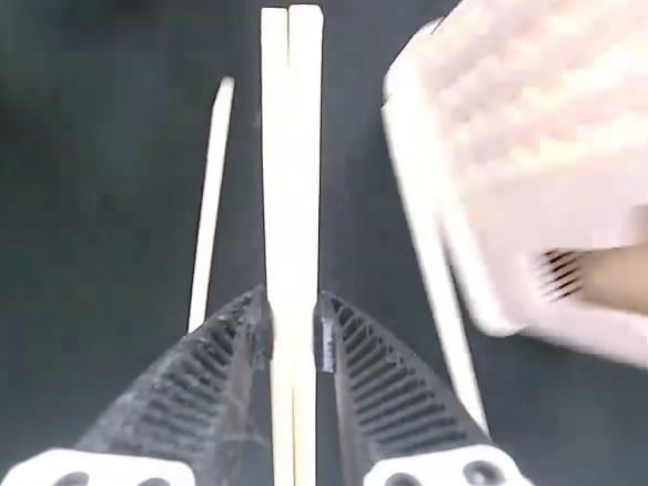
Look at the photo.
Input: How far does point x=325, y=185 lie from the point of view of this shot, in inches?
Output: 9.0
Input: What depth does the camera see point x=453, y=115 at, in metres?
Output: 0.219
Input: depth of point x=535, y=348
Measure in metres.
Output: 0.248
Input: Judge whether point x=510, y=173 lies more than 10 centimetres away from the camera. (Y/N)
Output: Y
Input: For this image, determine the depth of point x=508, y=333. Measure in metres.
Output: 0.246
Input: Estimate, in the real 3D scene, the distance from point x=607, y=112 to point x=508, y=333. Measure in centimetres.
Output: 13.1
